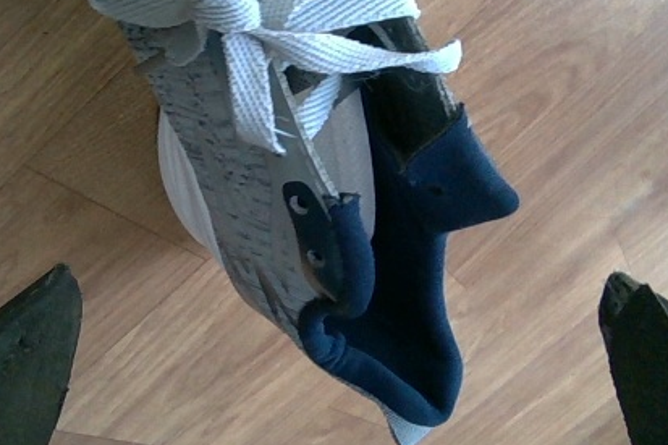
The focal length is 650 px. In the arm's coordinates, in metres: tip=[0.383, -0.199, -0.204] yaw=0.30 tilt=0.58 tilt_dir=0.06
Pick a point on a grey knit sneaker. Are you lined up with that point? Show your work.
Grey knit sneaker: at (295, 127)
Going straight down, the gripper lands at: (135, 64)
Offset right in the image: about 0.017 m
Offset up in the image: about 0.003 m
Image right, in the arm's axes = (cos(yaw), sin(yaw)) = (cos(0.30), sin(0.30)) = (0.955, 0.296)
Image up, in the arm's axes = (-sin(yaw), cos(yaw)) = (-0.296, 0.955)
Move = offset right * image right + offset up * image up = 0.017 * (0.955, 0.296) + 0.003 * (-0.296, 0.955) = (0.015, 0.008) m
New position = tip + move = (0.383, -0.199) + (0.015, 0.008) = (0.398, -0.191) m
Distance to move = sqrt(0.015^2 + 0.008^2) = 0.017 m
Lined up (within 0.02 m)? 0.017 < 0.02, so yes
